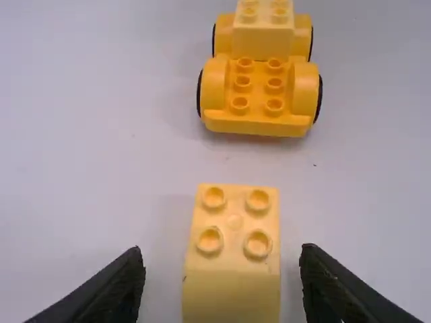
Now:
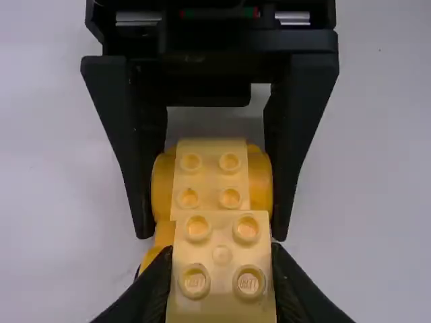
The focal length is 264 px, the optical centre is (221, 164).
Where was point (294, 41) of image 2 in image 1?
out of view
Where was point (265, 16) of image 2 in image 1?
out of view
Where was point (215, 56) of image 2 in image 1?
out of view
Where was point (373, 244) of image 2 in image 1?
[420, 104]
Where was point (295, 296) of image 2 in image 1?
on the gripper
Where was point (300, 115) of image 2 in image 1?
out of view
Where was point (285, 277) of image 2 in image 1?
on the gripper
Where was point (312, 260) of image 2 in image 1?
[364, 110]
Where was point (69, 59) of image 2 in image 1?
out of view
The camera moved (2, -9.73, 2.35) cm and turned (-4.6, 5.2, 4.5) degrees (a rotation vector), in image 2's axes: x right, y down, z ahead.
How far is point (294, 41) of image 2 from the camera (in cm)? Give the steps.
In image 1: out of view, so can't triangulate
Depth by eye ≈ 9.4 cm
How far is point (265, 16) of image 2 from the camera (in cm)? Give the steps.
In image 1: out of view, so can't triangulate
Depth by eye ≈ 9.6 cm
